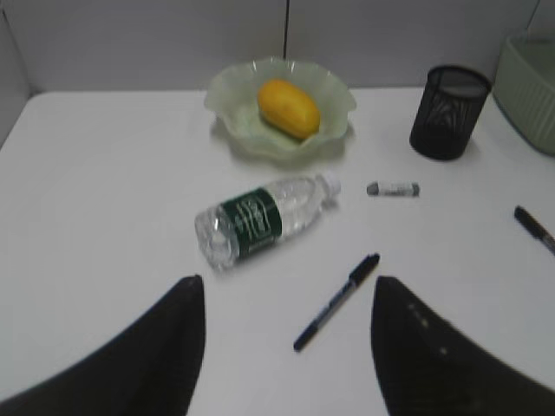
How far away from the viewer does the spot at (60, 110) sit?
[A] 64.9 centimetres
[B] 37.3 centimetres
A
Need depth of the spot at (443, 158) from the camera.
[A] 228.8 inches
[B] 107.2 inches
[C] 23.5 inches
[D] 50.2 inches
C
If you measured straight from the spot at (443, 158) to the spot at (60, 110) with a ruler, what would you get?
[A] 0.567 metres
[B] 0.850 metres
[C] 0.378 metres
A
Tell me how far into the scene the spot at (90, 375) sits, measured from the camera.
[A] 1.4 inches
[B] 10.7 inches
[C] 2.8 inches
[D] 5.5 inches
C
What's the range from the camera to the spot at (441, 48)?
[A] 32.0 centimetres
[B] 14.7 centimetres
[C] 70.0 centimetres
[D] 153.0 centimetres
C
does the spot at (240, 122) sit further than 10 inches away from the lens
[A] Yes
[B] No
A
